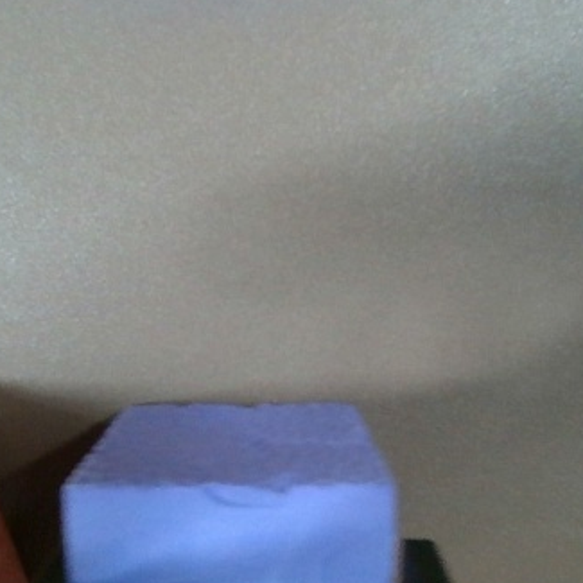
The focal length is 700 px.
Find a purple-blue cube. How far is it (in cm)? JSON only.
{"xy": [230, 530], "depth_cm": 11.9}
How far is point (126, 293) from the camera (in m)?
0.174
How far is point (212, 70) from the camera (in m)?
0.167
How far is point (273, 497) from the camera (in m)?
0.118
